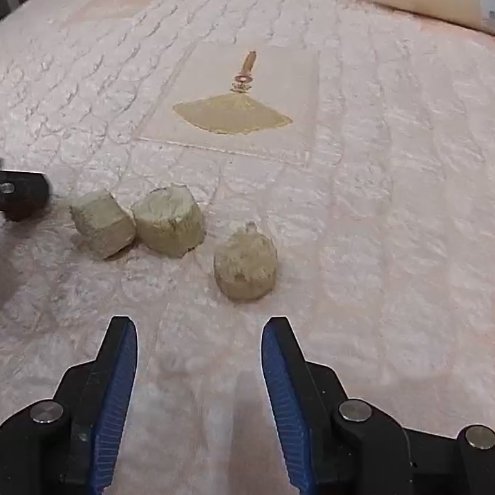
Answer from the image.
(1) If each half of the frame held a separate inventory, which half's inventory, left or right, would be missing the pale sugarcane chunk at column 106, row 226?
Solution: Right
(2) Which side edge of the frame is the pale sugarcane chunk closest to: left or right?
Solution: Left
